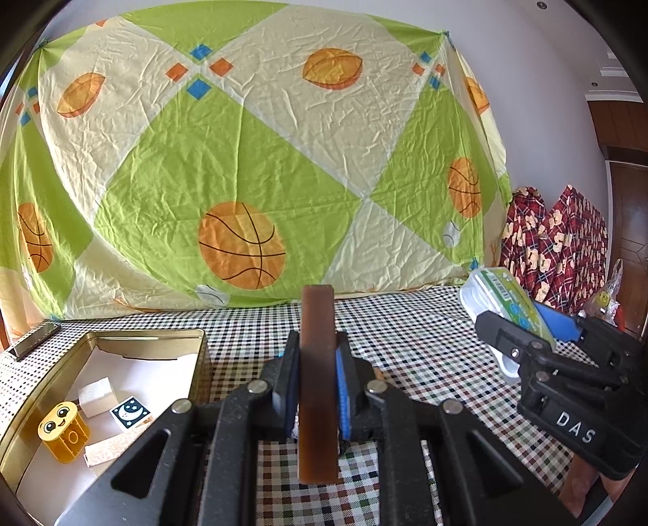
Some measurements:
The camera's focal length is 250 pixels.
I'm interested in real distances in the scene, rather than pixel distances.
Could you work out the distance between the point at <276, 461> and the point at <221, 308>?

About 13.9 inches apart.

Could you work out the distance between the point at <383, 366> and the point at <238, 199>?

About 13.5 inches apart.

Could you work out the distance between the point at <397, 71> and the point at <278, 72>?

About 11.4 inches apart.

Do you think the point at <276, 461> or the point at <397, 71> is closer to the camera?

the point at <276, 461>

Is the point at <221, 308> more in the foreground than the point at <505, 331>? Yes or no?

no

